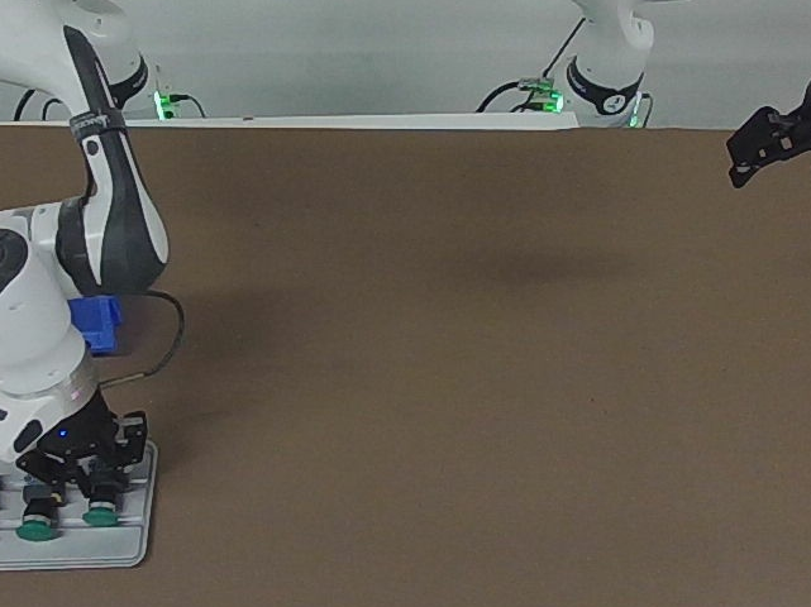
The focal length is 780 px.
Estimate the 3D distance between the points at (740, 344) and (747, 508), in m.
0.225
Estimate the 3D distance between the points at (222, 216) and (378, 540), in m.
0.517
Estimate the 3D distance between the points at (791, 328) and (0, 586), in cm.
102.1
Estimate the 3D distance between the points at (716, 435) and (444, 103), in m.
1.288
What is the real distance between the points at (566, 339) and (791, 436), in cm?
28.8
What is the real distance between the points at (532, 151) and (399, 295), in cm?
35.1
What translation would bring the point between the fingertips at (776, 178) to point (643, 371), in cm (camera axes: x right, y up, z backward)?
-6.0, -22.0, -20.4
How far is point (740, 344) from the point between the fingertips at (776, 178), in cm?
30.6
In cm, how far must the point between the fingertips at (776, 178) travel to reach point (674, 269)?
30.9
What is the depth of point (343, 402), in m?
0.967
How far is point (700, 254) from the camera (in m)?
1.106
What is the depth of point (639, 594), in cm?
83.9
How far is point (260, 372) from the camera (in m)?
0.990
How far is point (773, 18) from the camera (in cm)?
184.9
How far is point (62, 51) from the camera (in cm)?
71.4
